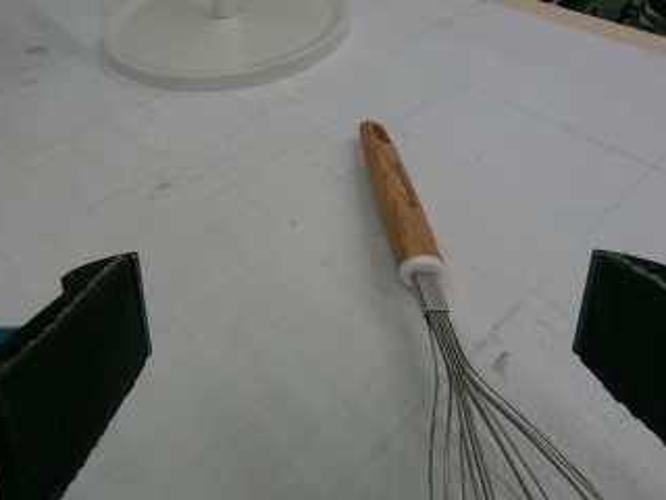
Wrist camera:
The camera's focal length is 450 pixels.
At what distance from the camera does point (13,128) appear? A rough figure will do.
From the lens, point (13,128) is about 12 inches away.
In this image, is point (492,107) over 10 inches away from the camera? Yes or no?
yes
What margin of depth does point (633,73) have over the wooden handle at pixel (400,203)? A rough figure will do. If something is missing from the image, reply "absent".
Point (633,73) sits deeper in the scene than the wooden handle at pixel (400,203), by 4 inches.
